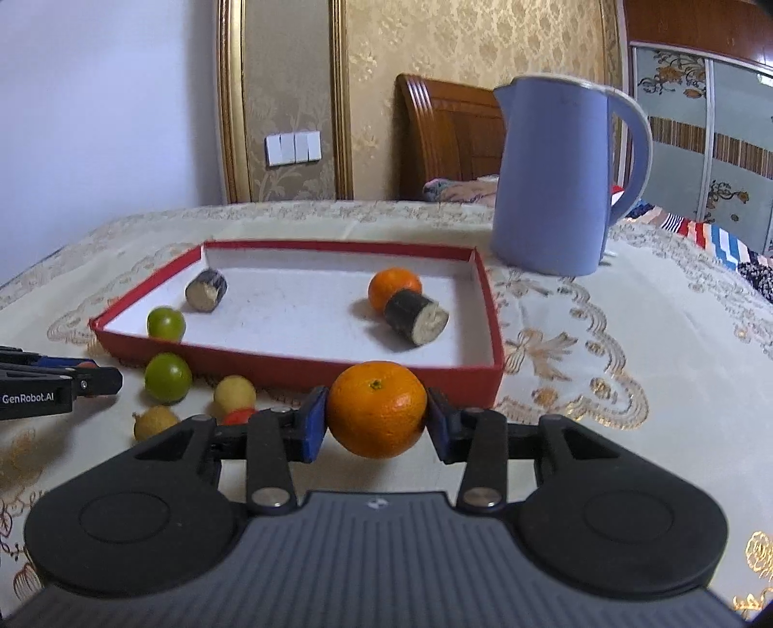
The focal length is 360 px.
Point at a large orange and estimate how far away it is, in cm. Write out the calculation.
Pixel: (377, 402)
Edge pixels: (327, 402), (423, 416)
Size in the image = √((423 - 327)² + (416 - 402)²) = 97 px
Actual size ≈ 3.4 cm
Depth = focal length × actual size / size in the image = 360 × 3.4 / 97 = 12.6 cm
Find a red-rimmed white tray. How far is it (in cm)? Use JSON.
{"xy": [293, 319], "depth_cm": 30.0}
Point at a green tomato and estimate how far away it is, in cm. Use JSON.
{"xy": [167, 374], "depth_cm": 20.1}
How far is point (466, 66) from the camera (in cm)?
124.6
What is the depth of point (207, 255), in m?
0.392
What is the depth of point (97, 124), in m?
0.680
